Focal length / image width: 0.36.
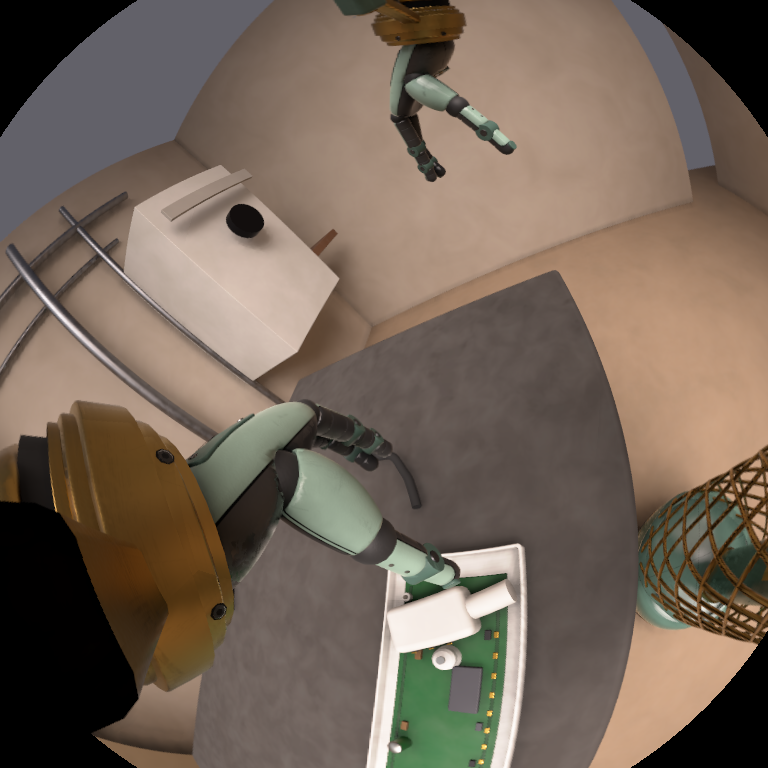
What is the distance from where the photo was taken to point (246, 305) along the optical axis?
991 millimetres

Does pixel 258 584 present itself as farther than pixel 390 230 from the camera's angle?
No

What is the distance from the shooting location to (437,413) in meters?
0.44

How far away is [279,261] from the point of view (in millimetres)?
1174

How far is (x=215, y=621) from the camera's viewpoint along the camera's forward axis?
0.03m

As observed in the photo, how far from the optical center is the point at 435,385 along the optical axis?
1.568 feet

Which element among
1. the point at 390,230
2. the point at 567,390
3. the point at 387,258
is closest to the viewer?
the point at 567,390

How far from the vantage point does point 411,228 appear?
1730mm

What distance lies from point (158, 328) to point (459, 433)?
1.54 m

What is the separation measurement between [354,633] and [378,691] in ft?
0.33

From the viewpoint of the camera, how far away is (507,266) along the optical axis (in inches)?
69.47

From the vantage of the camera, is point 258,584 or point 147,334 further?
point 147,334

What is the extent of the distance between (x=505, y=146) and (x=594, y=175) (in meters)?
1.94

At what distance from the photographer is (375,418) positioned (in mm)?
532

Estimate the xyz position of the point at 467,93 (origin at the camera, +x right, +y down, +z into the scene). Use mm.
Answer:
(478, -1662, 883)

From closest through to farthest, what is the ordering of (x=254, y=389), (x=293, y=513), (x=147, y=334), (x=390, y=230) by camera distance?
(x=293, y=513), (x=147, y=334), (x=254, y=389), (x=390, y=230)

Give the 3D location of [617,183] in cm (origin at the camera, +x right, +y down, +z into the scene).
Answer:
(153.7, -132.0, 98.4)

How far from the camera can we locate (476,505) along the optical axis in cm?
30.2

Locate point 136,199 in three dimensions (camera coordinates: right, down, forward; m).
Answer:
(-1.607, -1.198, 0.965)

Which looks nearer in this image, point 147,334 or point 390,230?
point 147,334

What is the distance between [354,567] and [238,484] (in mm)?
387

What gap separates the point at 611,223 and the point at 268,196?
253.9cm

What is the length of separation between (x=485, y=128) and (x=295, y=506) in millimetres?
242
